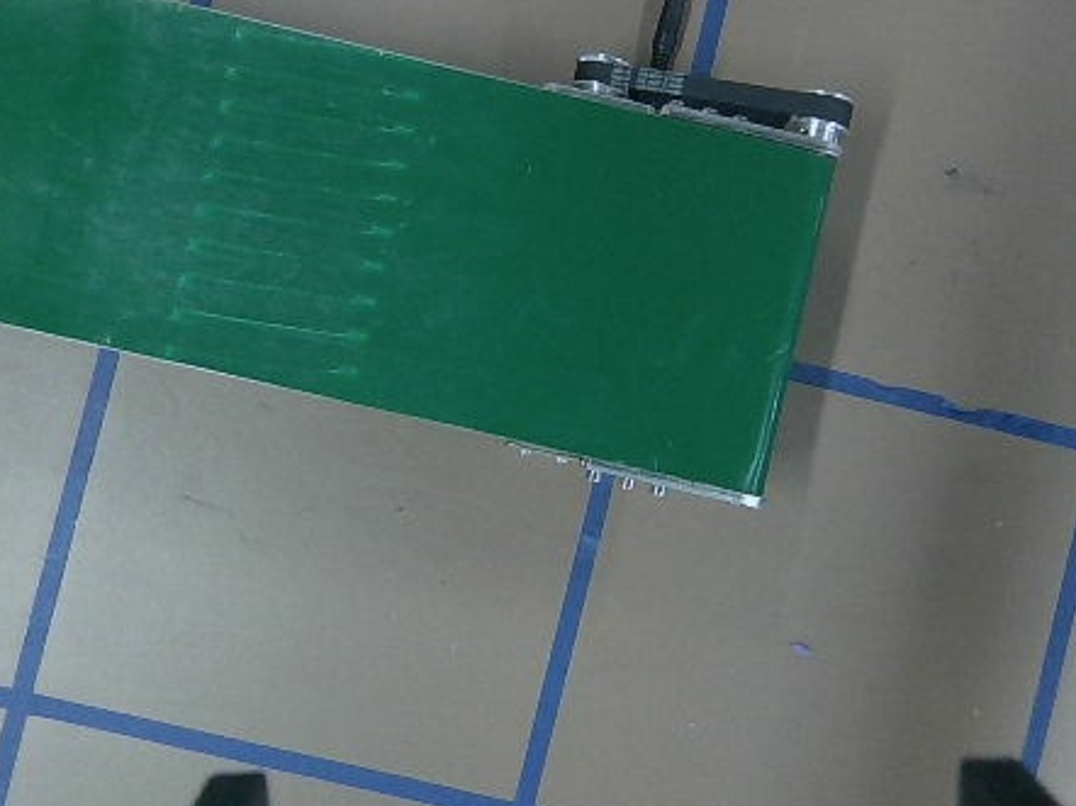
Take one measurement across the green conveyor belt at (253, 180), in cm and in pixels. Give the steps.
True size: about 14.4 cm
Edge pixels: (210, 366), (289, 29)
Size in the image = sqrt((289 - 210)^2 + (366 - 29)^2) = 346 px
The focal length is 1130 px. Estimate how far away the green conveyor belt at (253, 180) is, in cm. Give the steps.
Distance = focal length * true size / size in the image = 1130 * 14.4 / 346 = 47.0 cm
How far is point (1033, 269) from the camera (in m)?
0.557
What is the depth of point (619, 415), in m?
0.470
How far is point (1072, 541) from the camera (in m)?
0.556
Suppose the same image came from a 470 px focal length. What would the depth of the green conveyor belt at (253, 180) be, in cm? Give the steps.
Distance = focal length * true size / size in the image = 470 * 14.4 / 346 = 19.6 cm
